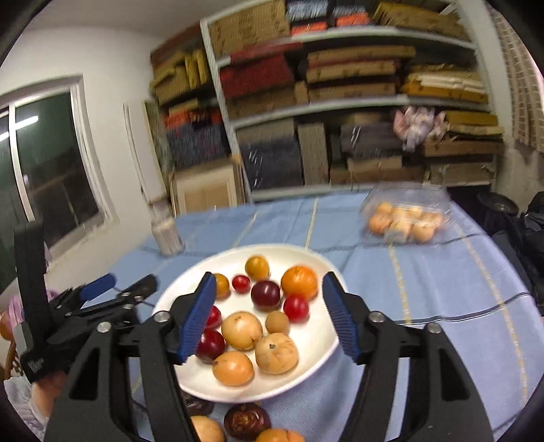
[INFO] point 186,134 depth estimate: 148 cm
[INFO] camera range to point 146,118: 131 cm
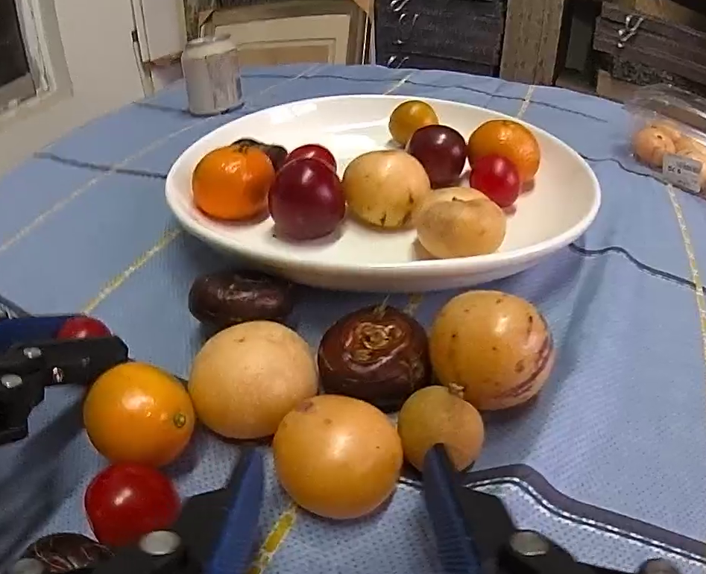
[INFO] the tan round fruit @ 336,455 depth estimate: 12 cm
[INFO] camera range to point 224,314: 18 cm
